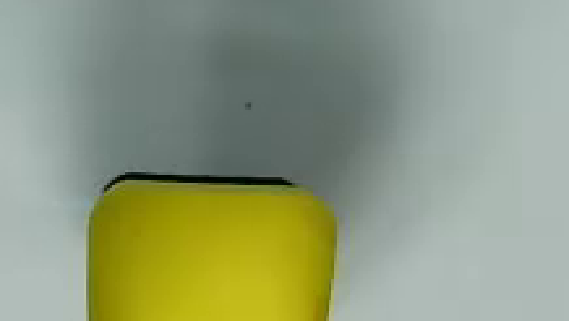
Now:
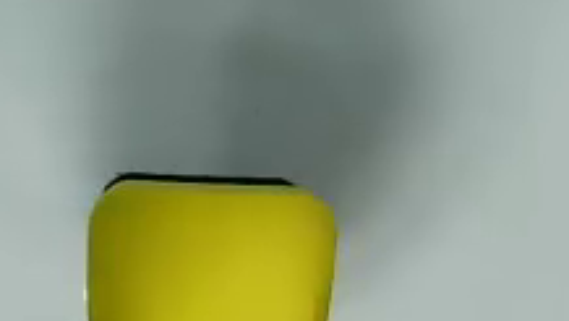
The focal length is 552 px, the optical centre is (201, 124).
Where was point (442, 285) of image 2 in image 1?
[436, 258]
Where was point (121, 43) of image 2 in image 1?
[104, 38]
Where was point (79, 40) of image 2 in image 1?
[63, 38]
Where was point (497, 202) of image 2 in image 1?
[486, 172]
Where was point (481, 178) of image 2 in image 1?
[468, 149]
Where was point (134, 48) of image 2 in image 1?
[116, 42]
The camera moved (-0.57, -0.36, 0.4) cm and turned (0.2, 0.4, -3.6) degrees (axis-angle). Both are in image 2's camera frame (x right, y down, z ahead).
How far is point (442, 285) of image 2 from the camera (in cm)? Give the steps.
Match in image 1: (436, 258)
Lens distortion: too large to triangulate
Depth by eye ≈ 16.9 cm
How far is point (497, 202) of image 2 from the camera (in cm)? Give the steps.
Match in image 1: (486, 172)
Lens distortion: too large to triangulate
Depth by eye ≈ 16.8 cm
